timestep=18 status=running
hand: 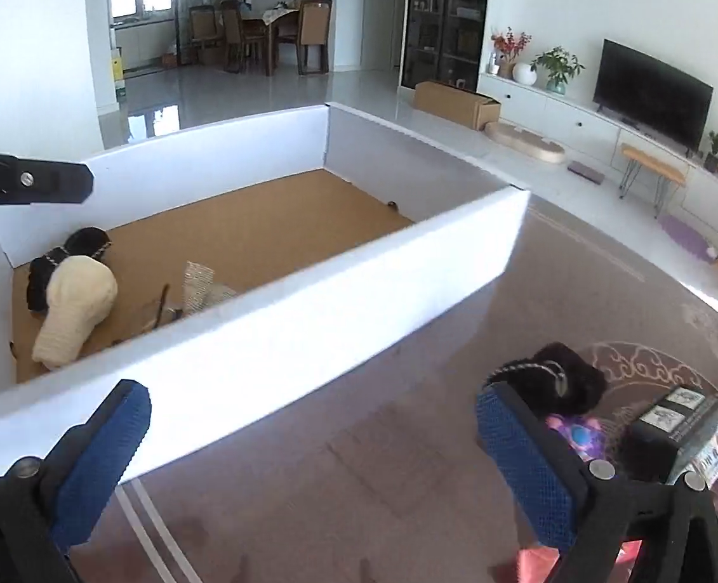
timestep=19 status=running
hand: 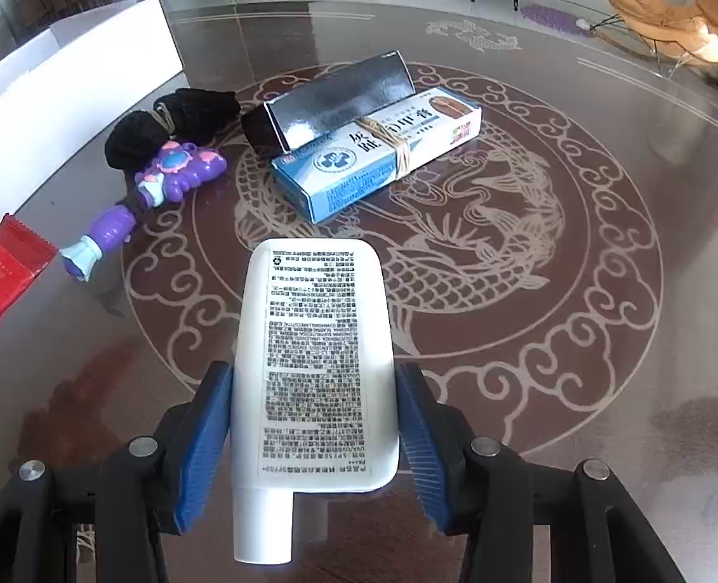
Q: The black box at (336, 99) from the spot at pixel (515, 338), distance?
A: 163 mm.
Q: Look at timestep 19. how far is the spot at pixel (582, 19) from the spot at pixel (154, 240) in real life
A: 2263 mm.
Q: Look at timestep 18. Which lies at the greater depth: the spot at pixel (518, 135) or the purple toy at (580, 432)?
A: The spot at pixel (518, 135).
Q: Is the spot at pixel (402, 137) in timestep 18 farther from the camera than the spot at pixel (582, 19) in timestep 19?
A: No.
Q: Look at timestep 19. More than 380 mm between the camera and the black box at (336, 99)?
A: No.
